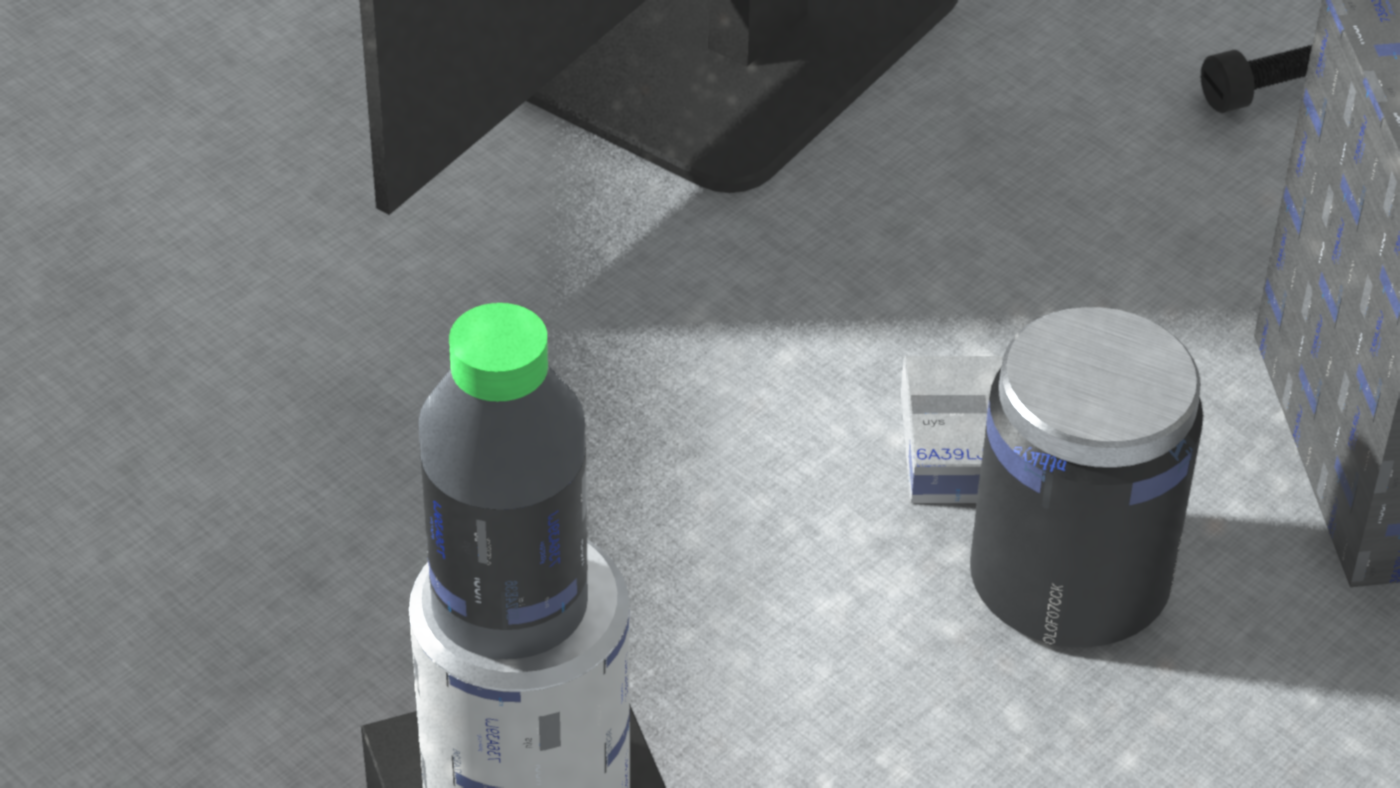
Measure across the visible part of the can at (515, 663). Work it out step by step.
Actual size ≈ 7.2 cm
Edges: (414, 663), (629, 663)
Size in the image = 629 − 414 = 215 px
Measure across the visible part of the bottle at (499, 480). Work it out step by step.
Actual size ≈ 5.1 cm
Edges: (422, 482), (585, 479)
Size in the image = √((585 − 422)² + (482 − 479)²) = 163 px
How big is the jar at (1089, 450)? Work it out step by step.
Actual size ≈ 14.7 cm
Edges: (1062, 645), (1110, 309)
Size in the image = √((1110 − 1062)² + (645 − 309)²) = 339 px
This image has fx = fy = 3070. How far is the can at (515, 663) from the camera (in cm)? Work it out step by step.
Depth = focal length × actual size ÷ size in the image = 3070 × 7.2 ÷ 215 = 102.8 cm
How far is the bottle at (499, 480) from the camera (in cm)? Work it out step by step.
Depth = focal length × actual size ÷ size in the image = 3070 × 5.1 ÷ 163 = 96.1 cm
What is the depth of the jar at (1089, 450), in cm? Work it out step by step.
Depth = focal length × actual size ÷ size in the image = 3070 × 14.7 ÷ 339 = 133.1 cm
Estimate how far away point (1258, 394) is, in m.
1.436
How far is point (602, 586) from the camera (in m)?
1.035
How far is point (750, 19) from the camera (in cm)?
156.2
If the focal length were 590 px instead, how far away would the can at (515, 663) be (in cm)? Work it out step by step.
Depth = focal length × actual size ÷ size in the image = 590 × 7.2 ÷ 215 = 19.8 cm
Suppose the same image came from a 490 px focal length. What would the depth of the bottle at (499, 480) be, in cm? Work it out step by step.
Depth = focal length × actual size ÷ size in the image = 490 × 5.1 ÷ 163 = 15.3 cm
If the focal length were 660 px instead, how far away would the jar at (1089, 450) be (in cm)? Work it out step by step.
Depth = focal length × actual size ÷ size in the image = 660 × 14.7 ÷ 339 = 28.6 cm
